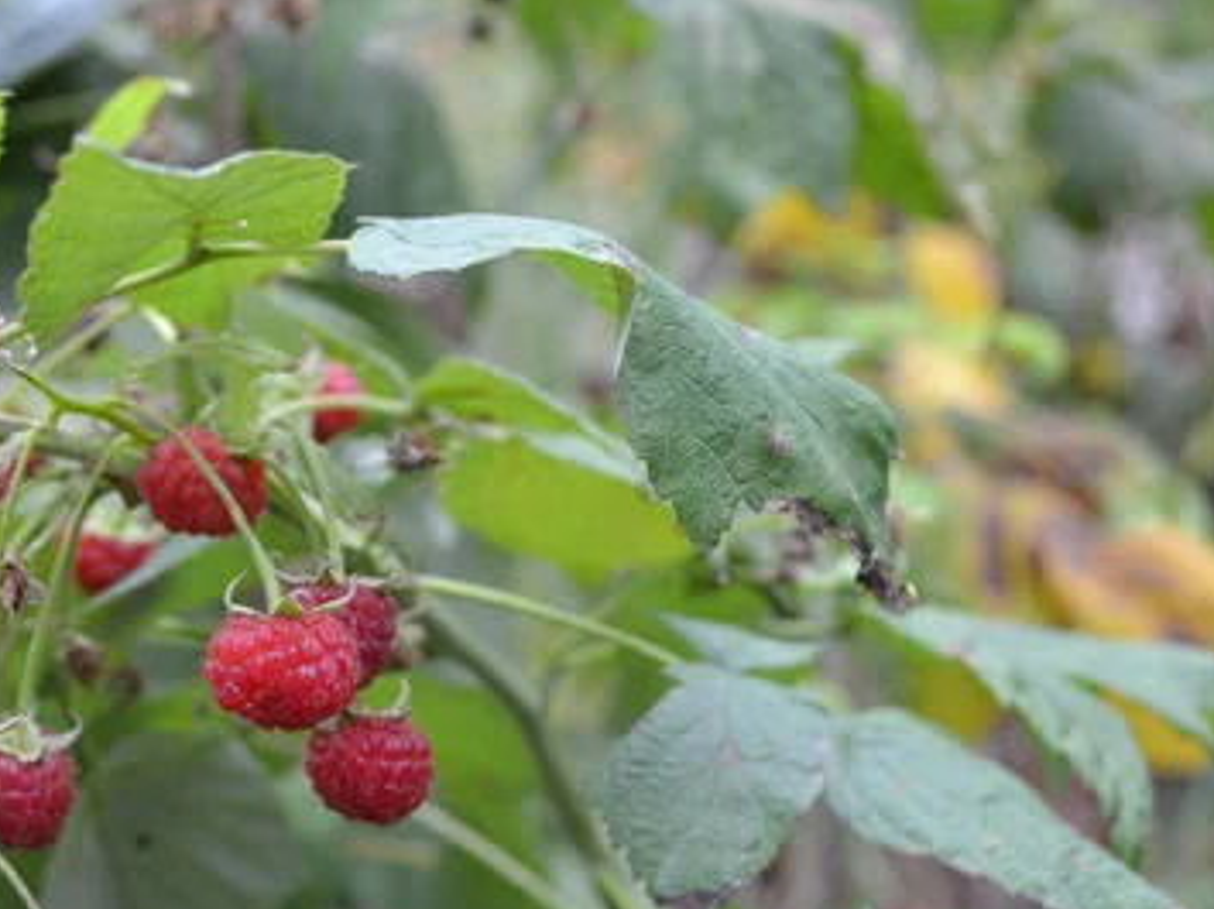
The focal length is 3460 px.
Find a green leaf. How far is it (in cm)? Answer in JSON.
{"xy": [694, 392], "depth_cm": 36.9}
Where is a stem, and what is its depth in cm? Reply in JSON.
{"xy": [550, 615], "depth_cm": 44.3}
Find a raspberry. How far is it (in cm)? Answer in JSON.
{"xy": [282, 667], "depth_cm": 37.7}
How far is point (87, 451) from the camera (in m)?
0.406
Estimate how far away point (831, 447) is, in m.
0.377
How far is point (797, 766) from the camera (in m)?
0.411
